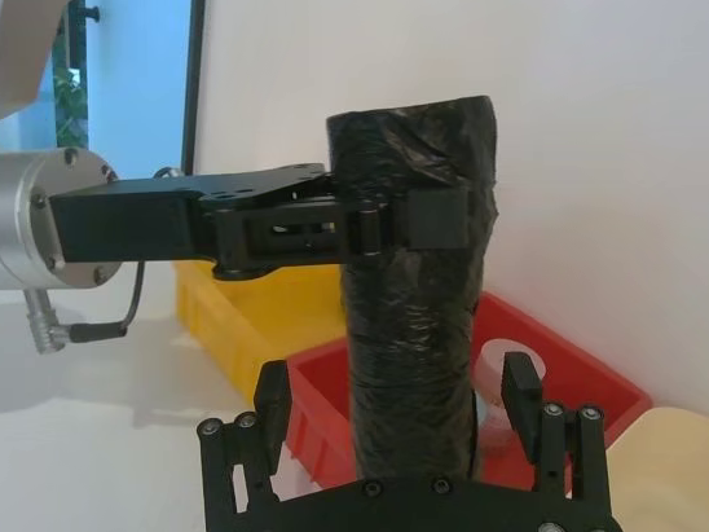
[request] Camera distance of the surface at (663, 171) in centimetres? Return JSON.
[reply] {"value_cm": 37.9}
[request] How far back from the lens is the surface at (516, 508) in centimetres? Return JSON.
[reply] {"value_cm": 10.2}
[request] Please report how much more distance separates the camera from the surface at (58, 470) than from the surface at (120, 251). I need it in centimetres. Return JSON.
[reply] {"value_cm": 14.1}
